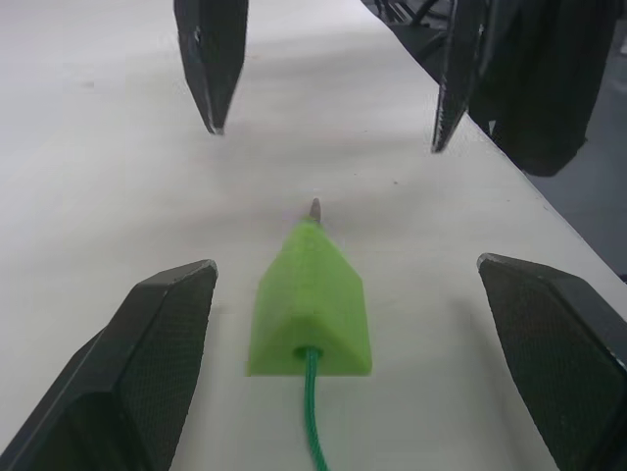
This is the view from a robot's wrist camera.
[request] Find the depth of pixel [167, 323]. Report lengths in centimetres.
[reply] 7.0 cm
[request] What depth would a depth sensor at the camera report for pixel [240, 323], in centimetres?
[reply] 10.8 cm
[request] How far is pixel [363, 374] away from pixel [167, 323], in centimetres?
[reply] 5.1 cm
